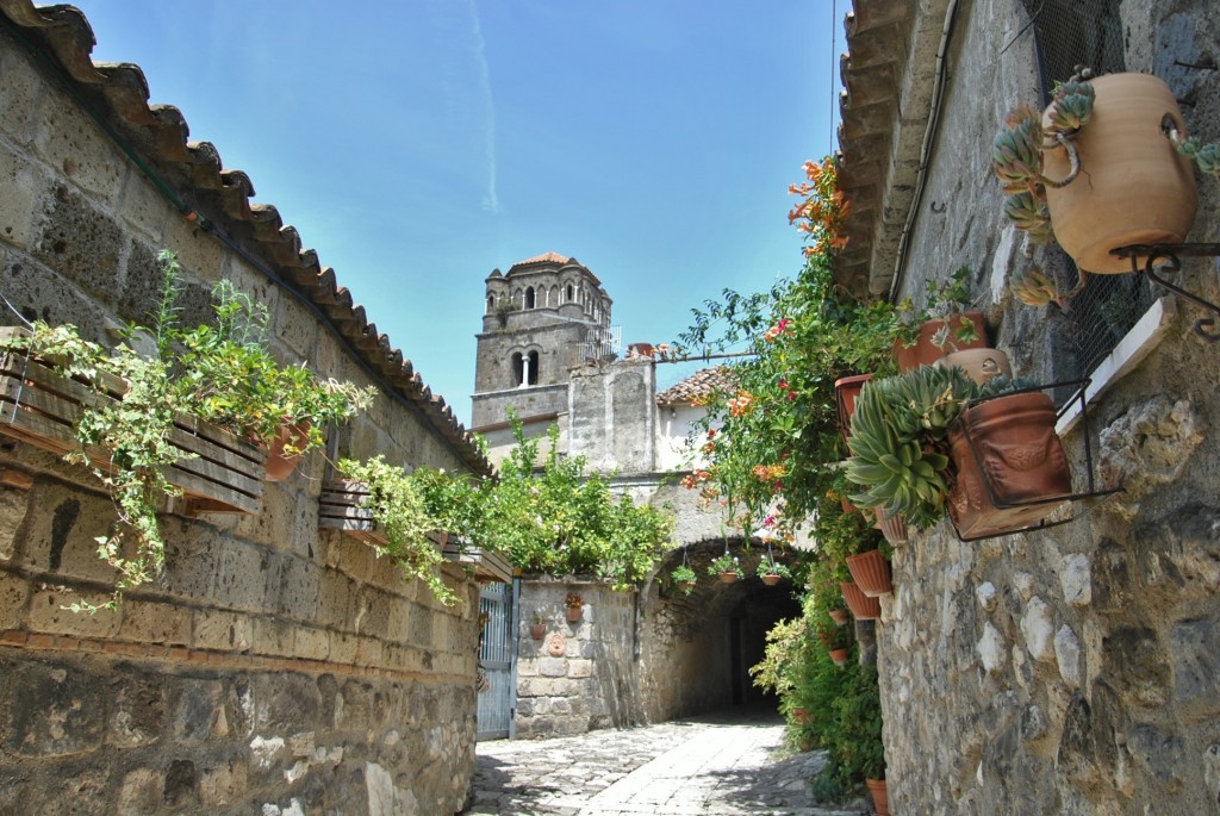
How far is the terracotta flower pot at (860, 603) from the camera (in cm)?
564.1
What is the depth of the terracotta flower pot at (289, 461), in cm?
348.0
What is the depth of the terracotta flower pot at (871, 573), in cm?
499.6
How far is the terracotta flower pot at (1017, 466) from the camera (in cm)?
191.7
